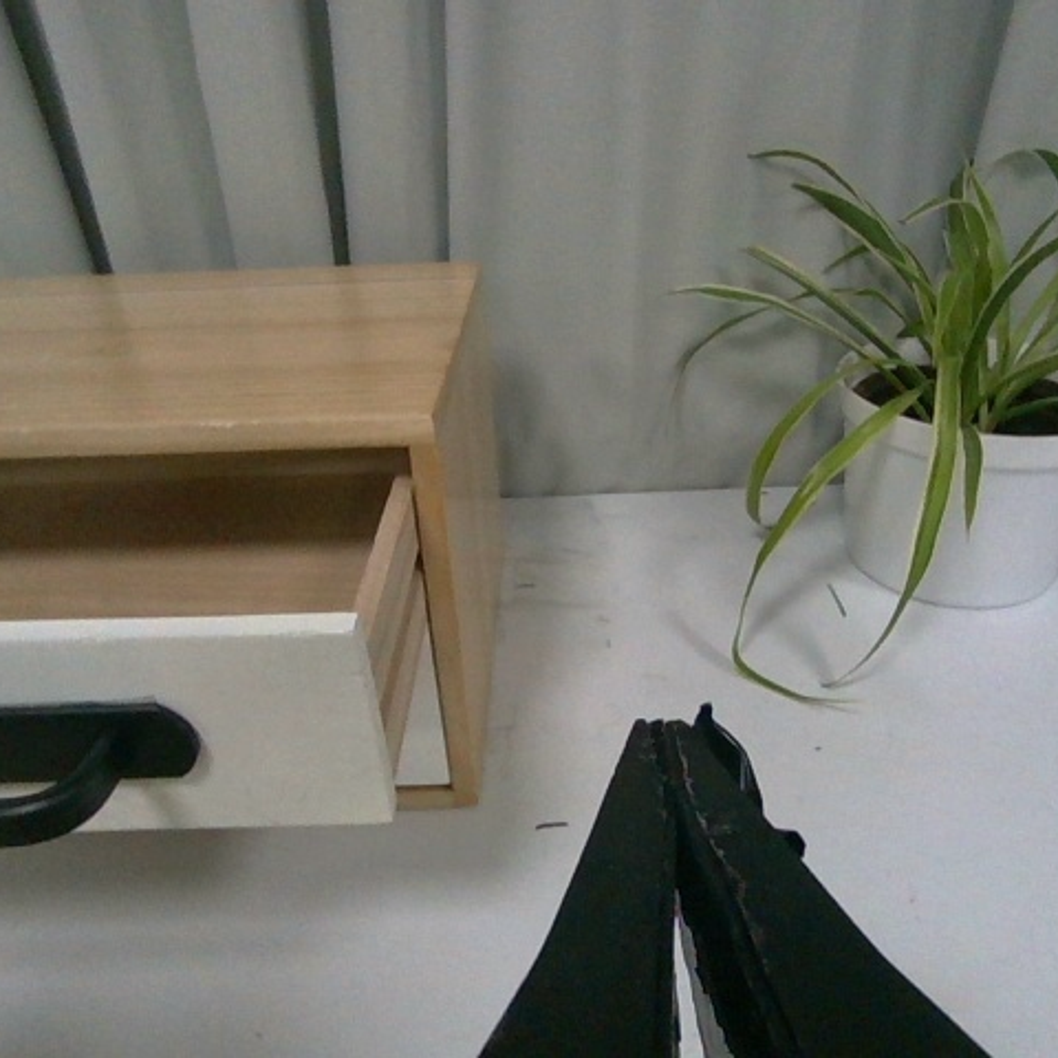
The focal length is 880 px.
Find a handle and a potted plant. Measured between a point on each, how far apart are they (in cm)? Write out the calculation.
Handle: pixel (135, 739), depth ≈ 25.4 cm
Potted plant: pixel (973, 384), depth ≈ 55.2 cm
Difference across the image ≈ 41.7 cm
Depth difference = 55.2 − 25.4 = 29.8 cm
Straight-line distance = √(difference across the image² + depth difference²) = √(41.7² + 29.8²) = 51.3 cm
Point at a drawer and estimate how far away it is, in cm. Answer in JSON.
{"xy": [241, 594], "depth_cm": 38.0}
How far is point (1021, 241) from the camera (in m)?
0.610
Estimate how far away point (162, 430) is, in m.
0.334
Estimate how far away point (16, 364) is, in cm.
40.8
